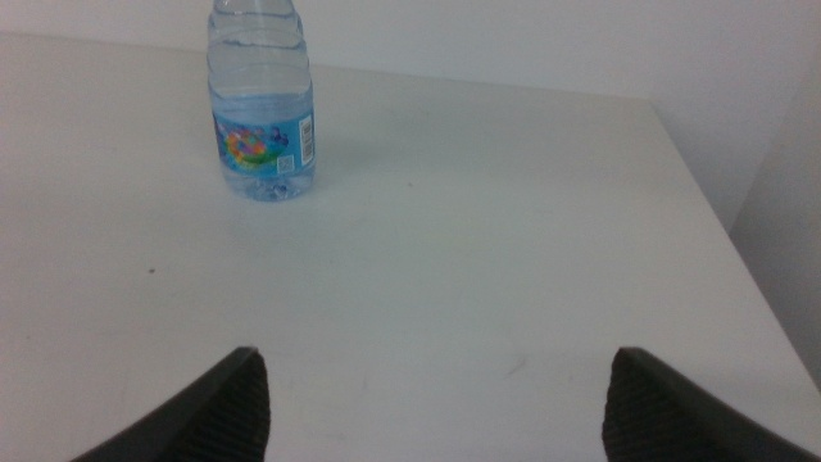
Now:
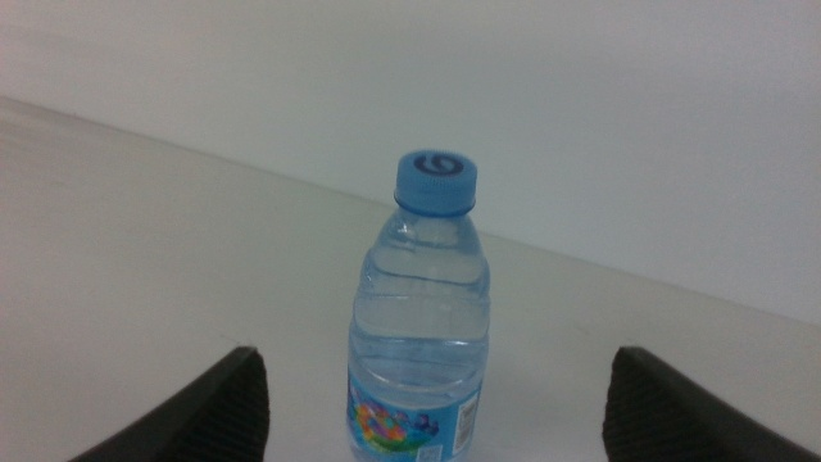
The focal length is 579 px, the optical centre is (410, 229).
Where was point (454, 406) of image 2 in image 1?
[296, 120]
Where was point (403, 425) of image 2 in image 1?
[262, 139]
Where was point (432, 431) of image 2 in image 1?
[284, 142]
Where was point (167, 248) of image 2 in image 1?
[18, 99]
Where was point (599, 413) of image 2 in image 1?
[404, 149]
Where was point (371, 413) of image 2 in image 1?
[238, 137]
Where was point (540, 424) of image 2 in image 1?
[364, 159]
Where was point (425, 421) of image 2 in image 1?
[277, 133]
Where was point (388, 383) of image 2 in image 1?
[245, 106]
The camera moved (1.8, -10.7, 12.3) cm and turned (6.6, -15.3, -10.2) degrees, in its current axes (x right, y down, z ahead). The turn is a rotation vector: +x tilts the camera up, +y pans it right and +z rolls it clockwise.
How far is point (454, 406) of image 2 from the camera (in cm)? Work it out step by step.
In image 1: (296, 120)
Lens distortion: small
With the camera's turn undone = (296, 120) rotated by (-6.6, 15.3, 10.2) degrees = (467, 185)
Parallax in y = 185 - 406 = -221 px
Pixels from centre = 185 - 229 = -44 px
Depth = (focal length * move down - pixels from centre * move ahead) / parallax = (579 * (-10.7) - (-44) * 12.3) / (-221) = (-6195.3 - (-541.2)) / (-221) = -5654.1 / (-221) = 25.6 cm
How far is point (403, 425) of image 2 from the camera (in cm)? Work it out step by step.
In image 1: (262, 139)
Lens distortion: small
With the camera's turn undone = (262, 139) rotated by (-6.6, 15.3, 10.2) degrees = (431, 198)
Parallax in y = 198 - 425 = -227 px
Pixels from centre = 198 - 229 = -31 px
Depth = (focal length * move down - pixels from centre * move ahead) / parallax = (579 * (-10.7) - (-31) * 12.3) / (-227) = (-6195.3 - (-381.3)) / (-227) = -5814 / (-227) = 25.6 cm
